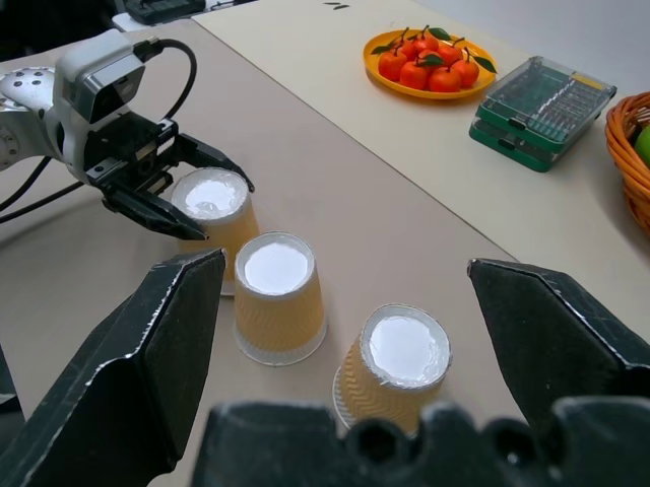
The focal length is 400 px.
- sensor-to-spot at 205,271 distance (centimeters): 9
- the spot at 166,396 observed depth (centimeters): 6
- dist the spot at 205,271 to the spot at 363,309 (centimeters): 26
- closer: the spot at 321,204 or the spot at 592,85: spot at 321,204
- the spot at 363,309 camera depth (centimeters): 33
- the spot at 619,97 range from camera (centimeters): 58
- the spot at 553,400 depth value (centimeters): 7
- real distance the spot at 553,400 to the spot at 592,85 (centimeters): 56
